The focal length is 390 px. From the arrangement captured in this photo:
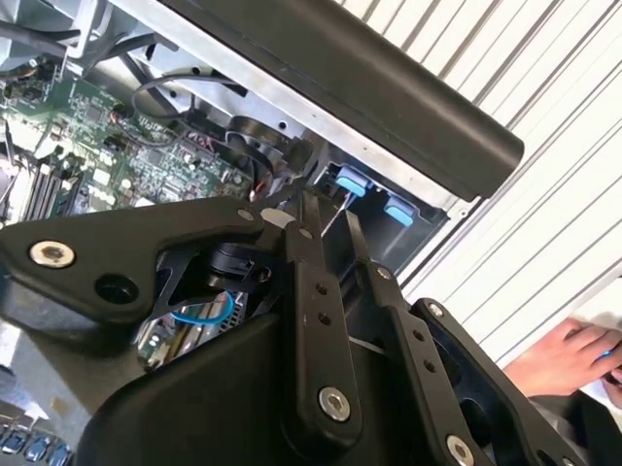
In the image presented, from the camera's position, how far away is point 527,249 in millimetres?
386

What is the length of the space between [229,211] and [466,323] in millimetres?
398

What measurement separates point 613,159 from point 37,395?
42.6 cm

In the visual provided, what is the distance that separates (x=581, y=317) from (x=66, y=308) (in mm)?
667

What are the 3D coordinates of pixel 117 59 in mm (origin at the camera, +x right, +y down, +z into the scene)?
(-160, -142, 316)

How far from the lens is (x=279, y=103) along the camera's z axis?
6.77 inches

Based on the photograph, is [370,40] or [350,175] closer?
[370,40]

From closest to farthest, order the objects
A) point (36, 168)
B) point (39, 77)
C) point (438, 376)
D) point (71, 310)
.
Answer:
point (71, 310)
point (438, 376)
point (39, 77)
point (36, 168)

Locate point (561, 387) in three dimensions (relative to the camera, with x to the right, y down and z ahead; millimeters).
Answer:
(376, 234, 569)

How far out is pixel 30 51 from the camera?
245 millimetres

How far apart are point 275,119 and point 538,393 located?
59.4cm

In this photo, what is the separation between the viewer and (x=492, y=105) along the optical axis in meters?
0.319

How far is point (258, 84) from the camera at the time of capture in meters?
0.168

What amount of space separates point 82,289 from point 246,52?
13.0cm

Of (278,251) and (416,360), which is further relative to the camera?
(278,251)

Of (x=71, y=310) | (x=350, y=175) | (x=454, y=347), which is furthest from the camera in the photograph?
(x=350, y=175)

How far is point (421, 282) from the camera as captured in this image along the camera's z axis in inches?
16.23

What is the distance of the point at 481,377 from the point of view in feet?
0.323

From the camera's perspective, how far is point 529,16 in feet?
0.934

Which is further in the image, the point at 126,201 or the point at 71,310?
the point at 126,201

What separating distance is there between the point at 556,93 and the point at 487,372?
0.305m

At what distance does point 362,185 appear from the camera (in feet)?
0.662

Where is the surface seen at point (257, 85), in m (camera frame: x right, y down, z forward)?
(-0.023, -0.064, 0.169)
